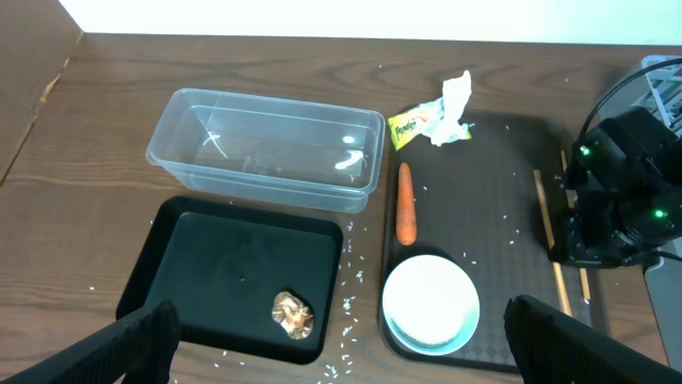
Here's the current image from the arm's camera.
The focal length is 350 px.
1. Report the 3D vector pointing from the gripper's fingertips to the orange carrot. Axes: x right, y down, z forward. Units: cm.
(9.1, -0.1, 40.4)
